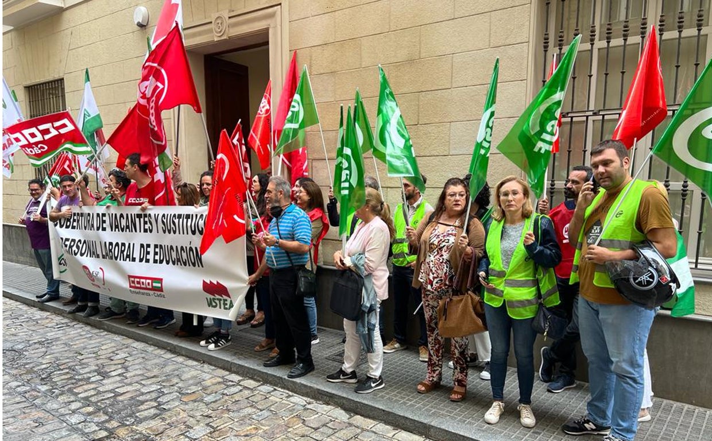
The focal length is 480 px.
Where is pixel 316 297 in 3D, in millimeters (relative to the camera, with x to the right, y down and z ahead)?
(-520, 998, 6199)

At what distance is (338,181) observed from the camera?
13.9 feet

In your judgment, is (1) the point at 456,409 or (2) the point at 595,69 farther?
(2) the point at 595,69

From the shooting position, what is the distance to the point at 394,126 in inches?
166

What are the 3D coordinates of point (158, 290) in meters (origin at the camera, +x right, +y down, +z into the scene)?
(-2.43, 0.86, 5.84)

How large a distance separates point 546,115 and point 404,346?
3.08 metres

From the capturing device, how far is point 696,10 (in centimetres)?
443

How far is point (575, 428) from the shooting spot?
351 centimetres

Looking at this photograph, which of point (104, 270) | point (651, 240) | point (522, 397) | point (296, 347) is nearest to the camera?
point (651, 240)

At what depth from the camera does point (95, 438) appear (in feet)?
12.3

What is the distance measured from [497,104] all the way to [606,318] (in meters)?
2.82

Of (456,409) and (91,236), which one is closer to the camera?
(456,409)

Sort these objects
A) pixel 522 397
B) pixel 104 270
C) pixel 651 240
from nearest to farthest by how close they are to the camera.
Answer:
pixel 651 240, pixel 522 397, pixel 104 270

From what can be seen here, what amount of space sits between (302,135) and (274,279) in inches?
75.0

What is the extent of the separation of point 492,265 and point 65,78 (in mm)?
10728

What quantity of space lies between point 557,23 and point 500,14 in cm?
60

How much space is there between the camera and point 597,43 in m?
4.90

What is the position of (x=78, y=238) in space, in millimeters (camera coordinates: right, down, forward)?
(-3978, 260, 6836)

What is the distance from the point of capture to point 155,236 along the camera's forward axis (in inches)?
230

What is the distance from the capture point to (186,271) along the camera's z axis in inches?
219

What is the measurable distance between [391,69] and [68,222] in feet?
16.9

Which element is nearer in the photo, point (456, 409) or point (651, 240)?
point (651, 240)

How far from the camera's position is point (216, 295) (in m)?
5.32
